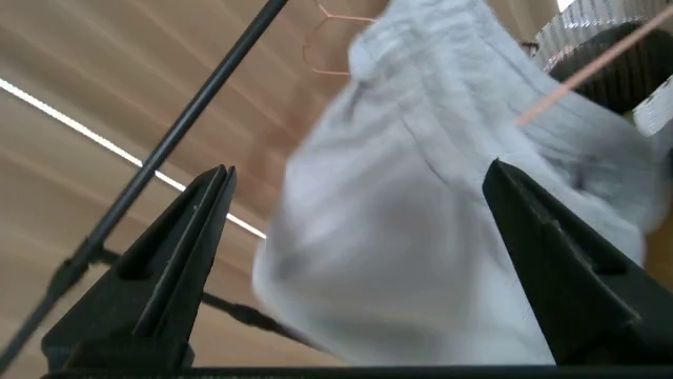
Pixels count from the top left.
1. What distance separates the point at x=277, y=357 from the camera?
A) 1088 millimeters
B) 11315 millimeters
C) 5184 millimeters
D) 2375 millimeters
A) 1088 millimeters
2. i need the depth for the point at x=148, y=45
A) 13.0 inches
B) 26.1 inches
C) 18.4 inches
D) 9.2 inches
B) 26.1 inches
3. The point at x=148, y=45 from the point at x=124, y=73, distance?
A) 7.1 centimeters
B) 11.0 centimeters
A) 7.1 centimeters
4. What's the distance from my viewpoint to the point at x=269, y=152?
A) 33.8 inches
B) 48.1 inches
A) 33.8 inches
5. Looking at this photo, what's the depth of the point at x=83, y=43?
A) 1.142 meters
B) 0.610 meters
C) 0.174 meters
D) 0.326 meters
B) 0.610 meters
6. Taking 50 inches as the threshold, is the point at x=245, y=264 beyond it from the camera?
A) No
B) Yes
A) No
